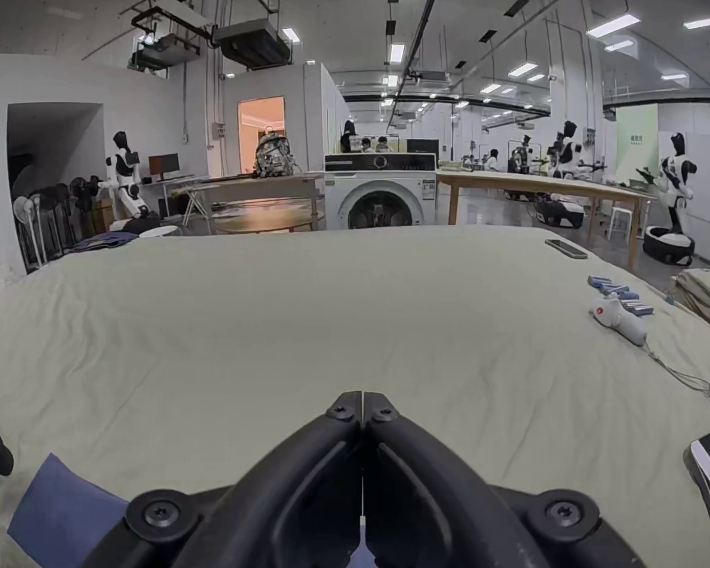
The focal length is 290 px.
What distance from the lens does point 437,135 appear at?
713.1cm

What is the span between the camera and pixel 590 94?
396.2cm

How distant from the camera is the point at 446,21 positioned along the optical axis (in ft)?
18.57

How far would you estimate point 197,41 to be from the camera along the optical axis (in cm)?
402.0

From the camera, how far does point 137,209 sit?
10.069 feet

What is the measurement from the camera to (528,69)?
5.05 m

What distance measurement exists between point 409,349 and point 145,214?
411.9 cm

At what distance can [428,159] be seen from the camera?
1.38m

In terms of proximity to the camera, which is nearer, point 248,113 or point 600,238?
point 600,238

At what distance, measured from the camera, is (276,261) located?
741 mm

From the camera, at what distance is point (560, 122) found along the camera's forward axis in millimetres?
4647

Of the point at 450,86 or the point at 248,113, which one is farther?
the point at 450,86

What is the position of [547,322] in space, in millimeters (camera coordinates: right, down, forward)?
(323, 69, 418)

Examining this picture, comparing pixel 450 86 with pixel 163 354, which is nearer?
pixel 163 354

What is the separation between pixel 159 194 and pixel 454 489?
6.27m

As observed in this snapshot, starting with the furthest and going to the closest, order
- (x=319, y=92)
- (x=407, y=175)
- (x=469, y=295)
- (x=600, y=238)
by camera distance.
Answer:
(x=319, y=92)
(x=600, y=238)
(x=407, y=175)
(x=469, y=295)

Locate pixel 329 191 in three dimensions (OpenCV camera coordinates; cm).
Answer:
(-13.3, -48.2, 147.2)

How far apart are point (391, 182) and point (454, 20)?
8364mm

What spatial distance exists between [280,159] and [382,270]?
1290 mm

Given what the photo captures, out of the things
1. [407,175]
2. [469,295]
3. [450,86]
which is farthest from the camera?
[450,86]

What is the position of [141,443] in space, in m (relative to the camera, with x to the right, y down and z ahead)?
(-0.233, 0.178, 0.231)

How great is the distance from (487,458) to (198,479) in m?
0.27

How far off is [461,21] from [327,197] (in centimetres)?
854.2
